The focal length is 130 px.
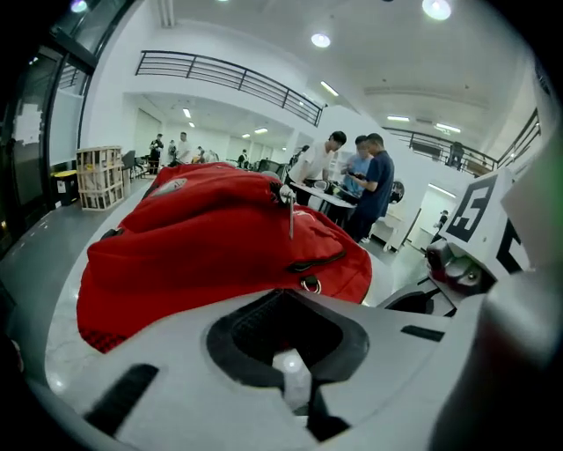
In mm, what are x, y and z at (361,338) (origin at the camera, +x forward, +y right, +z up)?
(42, 35, -50)

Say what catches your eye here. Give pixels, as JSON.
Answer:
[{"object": "wooden crate", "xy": [98, 175]}, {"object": "bag", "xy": [203, 237]}]

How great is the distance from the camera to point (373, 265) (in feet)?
0.967

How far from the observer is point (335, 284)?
0.607ft

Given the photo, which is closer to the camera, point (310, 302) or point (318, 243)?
point (310, 302)

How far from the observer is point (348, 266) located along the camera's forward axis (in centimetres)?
23.4

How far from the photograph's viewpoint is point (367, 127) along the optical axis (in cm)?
285.9

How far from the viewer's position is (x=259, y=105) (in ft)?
10.029

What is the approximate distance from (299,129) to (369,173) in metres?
4.088

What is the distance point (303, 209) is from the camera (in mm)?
431

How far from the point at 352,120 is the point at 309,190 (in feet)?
12.825

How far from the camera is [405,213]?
2297 millimetres

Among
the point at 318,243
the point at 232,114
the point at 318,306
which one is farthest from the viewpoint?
the point at 232,114

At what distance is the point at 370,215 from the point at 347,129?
3781 millimetres

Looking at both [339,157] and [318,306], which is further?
[339,157]

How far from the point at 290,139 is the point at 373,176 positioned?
13.550 ft

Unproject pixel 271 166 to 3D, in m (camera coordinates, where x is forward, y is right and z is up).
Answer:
(2.731, -0.218, 1.254)

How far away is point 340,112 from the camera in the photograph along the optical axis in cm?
343.5
